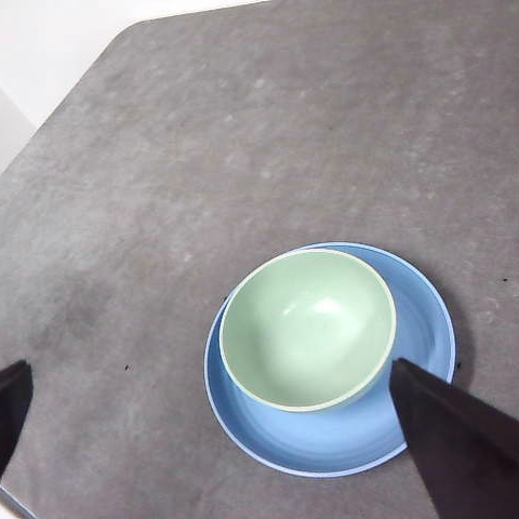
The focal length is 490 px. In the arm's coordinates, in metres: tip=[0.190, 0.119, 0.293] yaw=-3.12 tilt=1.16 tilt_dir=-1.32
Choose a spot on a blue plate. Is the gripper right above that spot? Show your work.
Blue plate: pixel (418, 325)
Spot straight below the gripper: below the picture
Gap right in the picture ≈ 0.050 m
Gap up in the picture ≈ 0.158 m
Picture right, in the arm's axes = (cos(yaw), sin(yaw)) = (cos(-3.12), sin(-3.12)) = (-1.000, -0.022)
Picture up, in the arm's axes = (-sin(yaw), cos(yaw)) = (0.022, -1.000)
Move = gap right × picture right + gap up × picture up = 0.050 × (-1.000, -0.022) + 0.158 × (0.022, -1.000) = (-0.047, -0.159) m
Target = tip + move = (0.190, 0.119) + (-0.047, -0.159) = (0.143, -0.040) m
Length of the move = √((-0.047)² + (-0.159)²) = 0.166 m
Lined up (within 0.02 m)? 0.166 ≥ 0.02, so no
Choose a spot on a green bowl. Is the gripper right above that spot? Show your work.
Green bowl: pixel (309, 328)
Spot straight below the gripper: below the picture
Gap right in the picture ≈ -0.035 m
Gap up in the picture ≈ 0.182 m
Picture right, in the arm's axes = (cos(yaw), sin(yaw)) = (cos(-3.12), sin(-3.12)) = (-1.000, -0.022)
Picture up, in the arm's axes = (-sin(yaw), cos(yaw)) = (0.022, -1.000)
Move = gap right × picture right + gap up × picture up = -0.035 × (-1.000, -0.022) + 0.182 × (0.022, -1.000) = (0.039, -0.181) m
Target = tip + move = (0.190, 0.119) + (0.039, -0.181) = (0.229, -0.062) m
Length of the move = √(0.039² + (-0.181)²) = 0.185 m
Lined up (within 0.02 m)? 0.185 ≥ 0.02, so no
